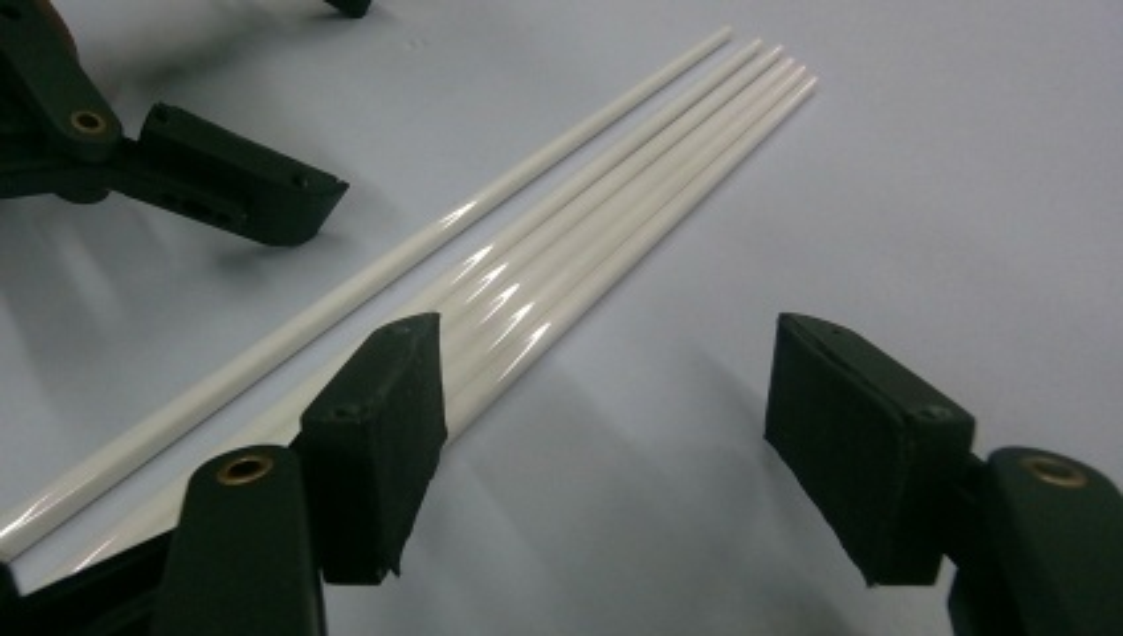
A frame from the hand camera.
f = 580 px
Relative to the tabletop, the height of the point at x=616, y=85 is 0 cm.
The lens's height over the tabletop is 11 cm.
